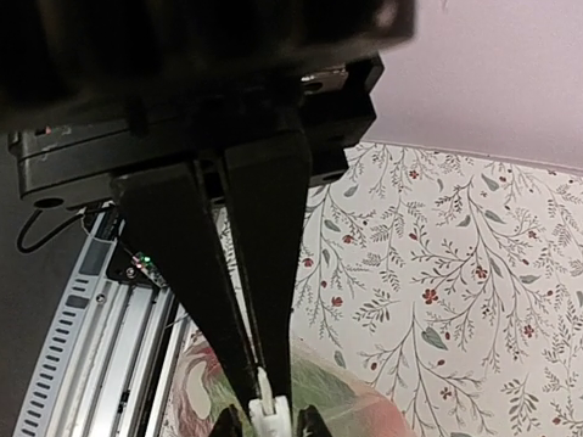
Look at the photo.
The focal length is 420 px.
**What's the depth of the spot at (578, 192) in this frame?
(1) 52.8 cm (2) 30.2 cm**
(1) 52.8 cm

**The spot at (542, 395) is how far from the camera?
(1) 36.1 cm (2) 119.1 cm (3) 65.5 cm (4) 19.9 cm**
(1) 36.1 cm

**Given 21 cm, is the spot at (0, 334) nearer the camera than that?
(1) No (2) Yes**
(1) No

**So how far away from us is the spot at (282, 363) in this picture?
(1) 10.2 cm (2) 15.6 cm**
(1) 10.2 cm

